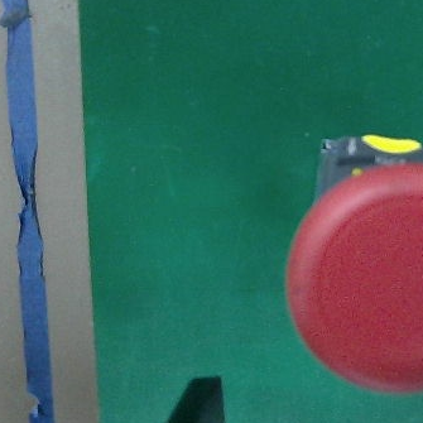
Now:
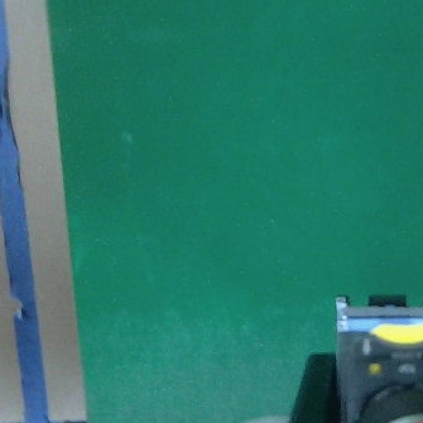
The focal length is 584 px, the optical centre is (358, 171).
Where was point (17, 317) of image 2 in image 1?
[32, 415]
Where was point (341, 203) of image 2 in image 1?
hidden
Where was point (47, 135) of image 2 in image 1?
[73, 227]
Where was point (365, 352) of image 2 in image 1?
moved
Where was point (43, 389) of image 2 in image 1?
out of view
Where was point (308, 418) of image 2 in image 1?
on the gripper
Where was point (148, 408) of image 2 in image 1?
out of view
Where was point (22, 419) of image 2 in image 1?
out of view
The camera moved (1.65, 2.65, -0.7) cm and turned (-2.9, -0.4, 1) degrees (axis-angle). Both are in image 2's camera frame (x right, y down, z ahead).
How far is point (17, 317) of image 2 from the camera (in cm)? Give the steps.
Same point in image 1: (32, 415)
Lens distortion: small
Corrected for the turn = (32, 415) rotated by (2.9, 0.4, -1) degrees = (48, 386)
Disparity in y = 386 - 317 = 69 px
Pixels from centre = 386 - 171 = 215 px
Depth = (focal length × move down - pixels from centre × move ahead) / disparity = (584 × 2.65 - 215 × (-0.7)) / 69 = (1547.6 - (-150.5)) / 69 = 1698.1 / 69 = 24.6 cm
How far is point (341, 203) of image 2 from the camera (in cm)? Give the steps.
Same point in image 1: hidden, so can't triangulate
Estimated depth ≈ 17.7 cm
